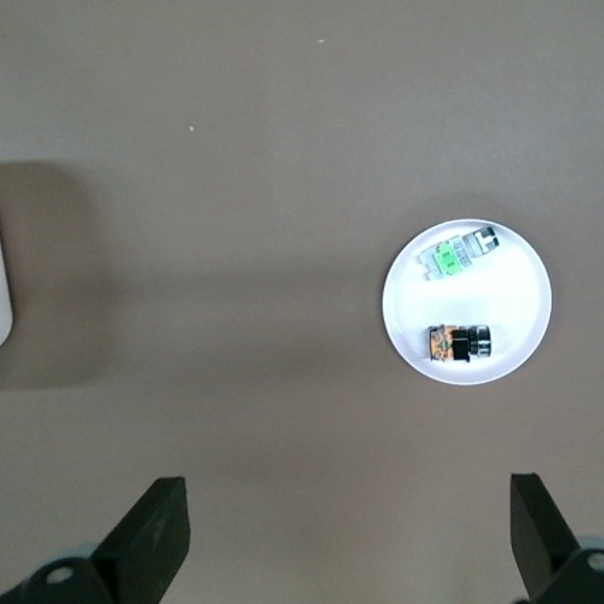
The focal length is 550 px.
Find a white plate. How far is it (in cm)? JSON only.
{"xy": [502, 294], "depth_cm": 61.4}
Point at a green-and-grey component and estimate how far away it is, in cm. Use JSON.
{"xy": [448, 255], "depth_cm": 58.0}
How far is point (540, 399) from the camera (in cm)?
63.4
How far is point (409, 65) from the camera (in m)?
0.579
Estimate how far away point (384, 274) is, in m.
0.615
